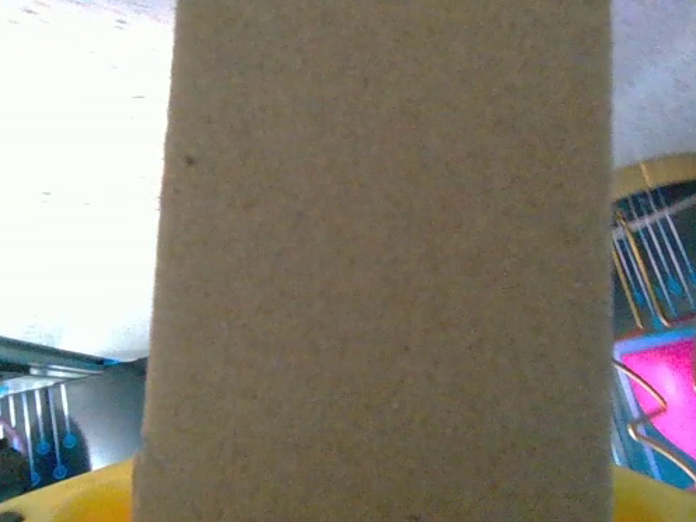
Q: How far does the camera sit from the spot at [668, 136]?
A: 13.7 inches
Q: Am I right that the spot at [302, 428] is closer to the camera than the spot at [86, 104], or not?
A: Yes
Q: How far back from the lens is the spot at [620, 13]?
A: 7.5 inches
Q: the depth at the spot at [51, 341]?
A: 20.1 inches
